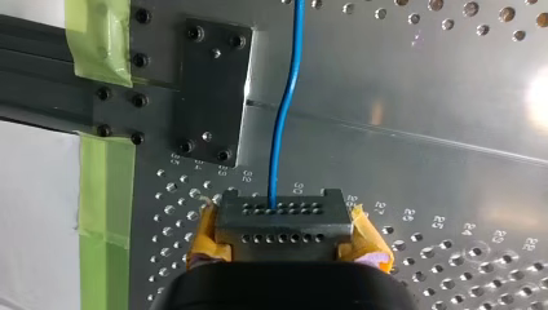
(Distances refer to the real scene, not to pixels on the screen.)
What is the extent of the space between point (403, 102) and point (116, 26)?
208 millimetres

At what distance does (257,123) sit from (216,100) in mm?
34

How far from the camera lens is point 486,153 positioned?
0.250 m

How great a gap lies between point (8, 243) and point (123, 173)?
16.1 centimetres

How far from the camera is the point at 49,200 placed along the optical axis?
34.8 cm

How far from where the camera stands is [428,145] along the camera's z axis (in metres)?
0.257

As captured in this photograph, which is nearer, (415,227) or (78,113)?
(415,227)

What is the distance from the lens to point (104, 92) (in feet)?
0.986

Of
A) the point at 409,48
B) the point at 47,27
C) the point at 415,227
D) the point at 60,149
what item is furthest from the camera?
the point at 60,149

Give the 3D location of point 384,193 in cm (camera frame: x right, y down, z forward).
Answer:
(7.6, 1.9, 27.3)

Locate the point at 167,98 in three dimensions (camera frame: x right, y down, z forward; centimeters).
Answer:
(-8.1, -5.0, 29.2)

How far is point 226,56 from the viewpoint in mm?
267

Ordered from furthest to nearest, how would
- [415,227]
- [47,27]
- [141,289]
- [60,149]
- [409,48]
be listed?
[141,289], [60,149], [47,27], [415,227], [409,48]

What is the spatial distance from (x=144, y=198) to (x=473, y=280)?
0.259 m

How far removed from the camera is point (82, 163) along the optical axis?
0.327 m

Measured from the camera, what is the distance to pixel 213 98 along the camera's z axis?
0.916 ft

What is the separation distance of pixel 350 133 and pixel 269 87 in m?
0.065

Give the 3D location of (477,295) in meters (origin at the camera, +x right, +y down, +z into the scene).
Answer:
(0.144, 0.093, 0.280)

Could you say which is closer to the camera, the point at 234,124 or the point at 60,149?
the point at 234,124

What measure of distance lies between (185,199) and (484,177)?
21.8cm

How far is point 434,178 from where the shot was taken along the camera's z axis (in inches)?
10.33

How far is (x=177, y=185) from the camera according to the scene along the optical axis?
12.27 inches

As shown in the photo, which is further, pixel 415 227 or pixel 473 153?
pixel 415 227
